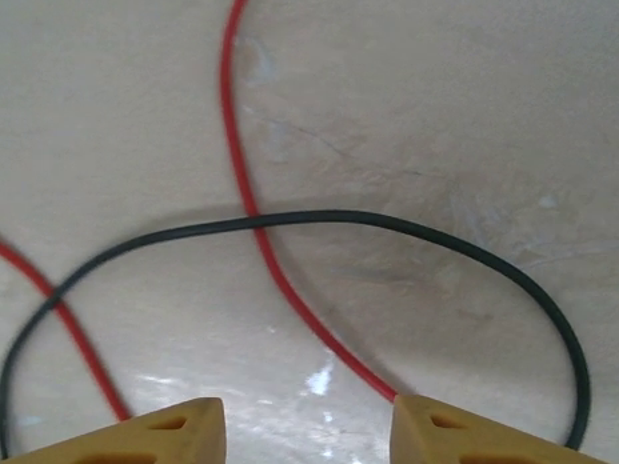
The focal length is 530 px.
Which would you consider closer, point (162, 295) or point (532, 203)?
point (532, 203)

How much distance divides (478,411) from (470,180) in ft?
0.19

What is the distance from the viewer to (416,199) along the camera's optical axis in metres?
0.13

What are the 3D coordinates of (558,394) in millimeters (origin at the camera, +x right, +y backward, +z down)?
(62, -131, 40)

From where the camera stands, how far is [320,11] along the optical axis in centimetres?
13.6

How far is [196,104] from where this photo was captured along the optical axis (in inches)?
5.69

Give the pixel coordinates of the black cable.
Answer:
(323, 218)

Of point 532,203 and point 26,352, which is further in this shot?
point 26,352

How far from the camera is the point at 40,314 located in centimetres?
15.8

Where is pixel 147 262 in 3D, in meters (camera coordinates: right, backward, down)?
(-0.047, -0.151, 0.009)

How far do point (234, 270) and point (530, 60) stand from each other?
0.304ft

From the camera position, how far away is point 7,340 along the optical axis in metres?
0.16

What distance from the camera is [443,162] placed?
0.13 meters

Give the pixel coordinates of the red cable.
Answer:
(232, 115)

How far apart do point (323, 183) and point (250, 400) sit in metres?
0.06

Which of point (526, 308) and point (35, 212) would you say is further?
point (35, 212)

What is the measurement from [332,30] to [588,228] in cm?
8.1

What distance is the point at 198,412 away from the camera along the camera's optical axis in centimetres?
8.3

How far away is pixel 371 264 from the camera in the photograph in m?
0.14
